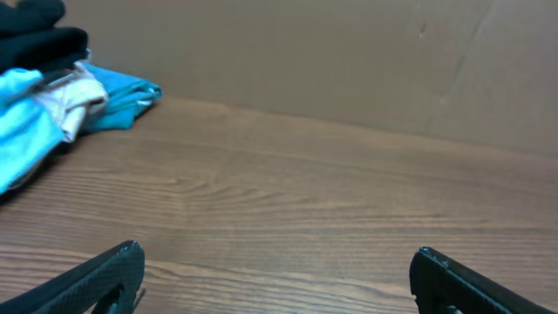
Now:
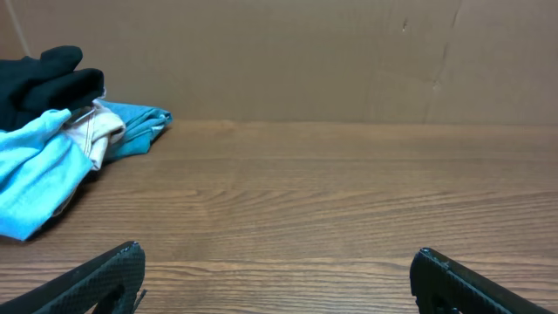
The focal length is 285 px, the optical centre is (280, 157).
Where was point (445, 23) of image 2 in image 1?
[465, 35]
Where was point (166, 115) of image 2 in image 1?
[155, 90]
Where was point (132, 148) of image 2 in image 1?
[112, 122]
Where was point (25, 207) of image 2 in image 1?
out of view
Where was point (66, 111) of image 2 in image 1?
[36, 72]
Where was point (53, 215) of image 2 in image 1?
[9, 188]
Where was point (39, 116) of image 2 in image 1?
[2, 74]
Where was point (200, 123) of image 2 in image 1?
[192, 103]
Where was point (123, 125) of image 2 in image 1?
[104, 95]
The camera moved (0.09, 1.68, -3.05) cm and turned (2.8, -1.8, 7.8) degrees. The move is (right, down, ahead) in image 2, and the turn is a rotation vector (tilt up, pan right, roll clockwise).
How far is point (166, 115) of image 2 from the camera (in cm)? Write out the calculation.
Same point in image 1: (155, 90)
Lens distortion: small
Without the rotation = (155, 90) rotated by (-2.8, 1.8, -7.8) degrees = (160, 122)
Disparity in y = 122 - 115 = 7 px, too small to triangulate
Depth by eye ~ 54.2 cm
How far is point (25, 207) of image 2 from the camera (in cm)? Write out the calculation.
Same point in image 1: out of view, so can't triangulate
Depth by eye ~ 30.3 cm
